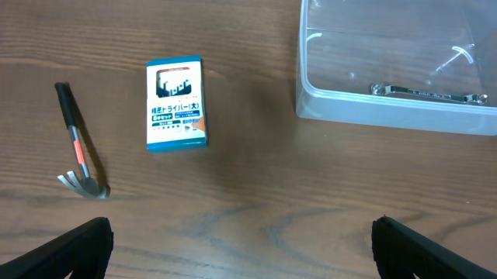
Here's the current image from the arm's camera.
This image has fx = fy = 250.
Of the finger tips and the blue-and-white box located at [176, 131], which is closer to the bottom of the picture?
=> The finger tips
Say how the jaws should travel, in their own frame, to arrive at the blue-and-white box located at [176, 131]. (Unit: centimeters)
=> 9.6 cm left, 6.3 cm down, 22.9 cm forward
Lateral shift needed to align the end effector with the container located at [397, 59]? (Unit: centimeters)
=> 23.5 cm right
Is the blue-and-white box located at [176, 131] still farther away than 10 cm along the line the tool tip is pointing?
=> Yes
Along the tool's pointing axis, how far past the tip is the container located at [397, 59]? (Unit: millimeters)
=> ~344 mm
